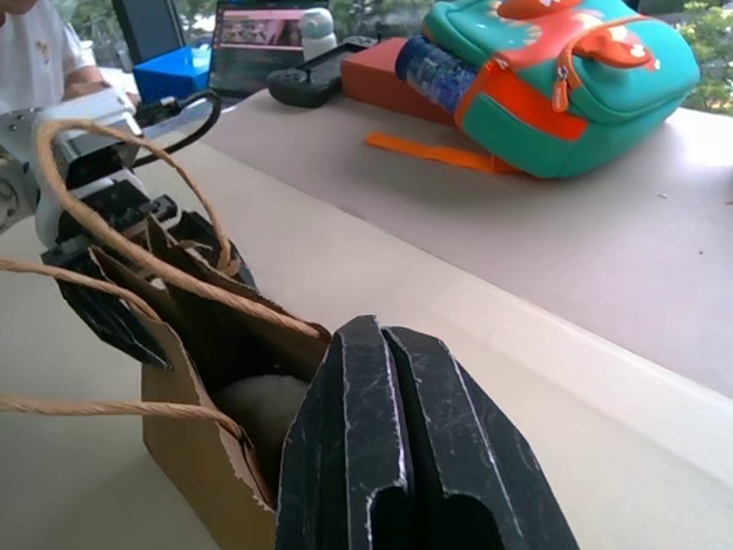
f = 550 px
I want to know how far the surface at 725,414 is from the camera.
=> 0.299 meters
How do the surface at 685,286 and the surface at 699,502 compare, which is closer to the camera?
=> the surface at 699,502
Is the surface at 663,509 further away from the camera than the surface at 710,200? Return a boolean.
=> false
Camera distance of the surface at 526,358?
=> 0.342 meters
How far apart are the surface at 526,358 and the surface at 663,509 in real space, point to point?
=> 0.108 meters
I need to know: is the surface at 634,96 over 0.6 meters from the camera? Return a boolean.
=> false
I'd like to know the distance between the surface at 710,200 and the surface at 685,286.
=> 0.118 meters
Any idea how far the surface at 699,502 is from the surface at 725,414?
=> 0.058 meters
